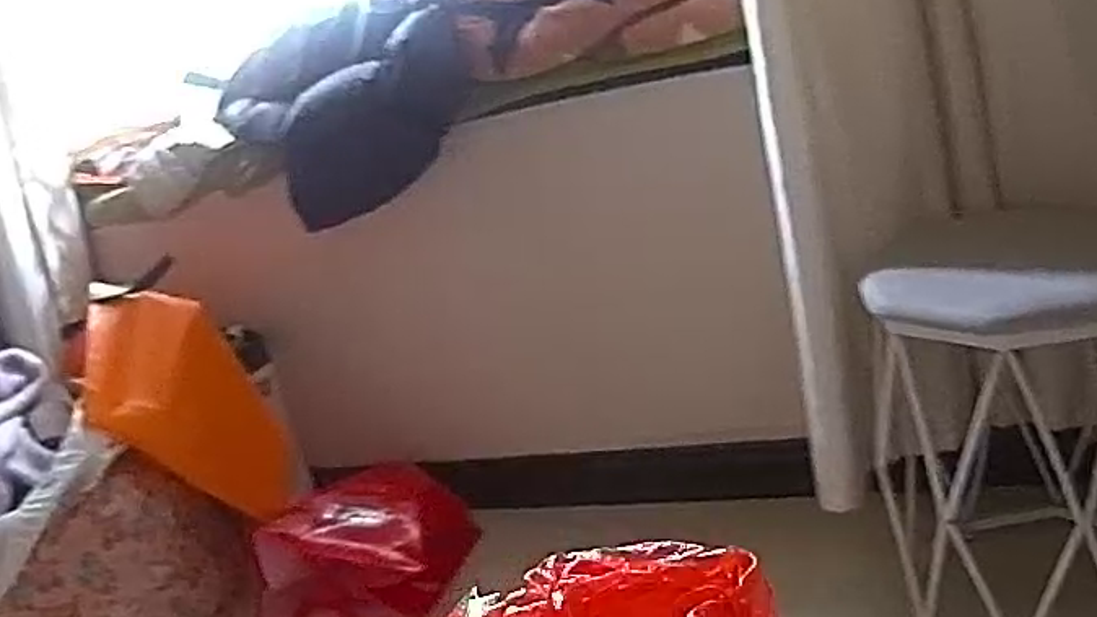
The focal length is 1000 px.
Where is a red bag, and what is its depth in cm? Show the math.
Pixel: (365, 551)
Opposite edges: (254, 550), (474, 547)
Size in pixels = √((474 - 254)² + (550 - 547)²) = 220 px
Physical size ≈ 34.5 cm
Distance from the camera = focal length · physical size / size in pixels = 1000 · 34.5 / 220 = 156.8 cm
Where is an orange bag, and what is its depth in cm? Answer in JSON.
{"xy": [165, 389], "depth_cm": 139.0}
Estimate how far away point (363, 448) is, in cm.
169.2
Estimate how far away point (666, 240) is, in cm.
135.4
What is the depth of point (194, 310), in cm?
144.9
